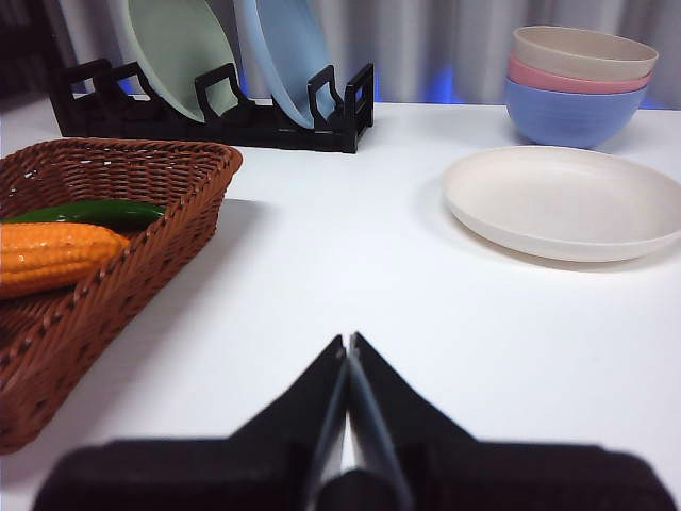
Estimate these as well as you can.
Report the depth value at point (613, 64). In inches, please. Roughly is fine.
Roughly 18in from the viewpoint.

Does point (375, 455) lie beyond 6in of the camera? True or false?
False

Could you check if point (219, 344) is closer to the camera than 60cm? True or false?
True

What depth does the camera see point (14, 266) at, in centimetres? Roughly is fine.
The depth is 28cm.

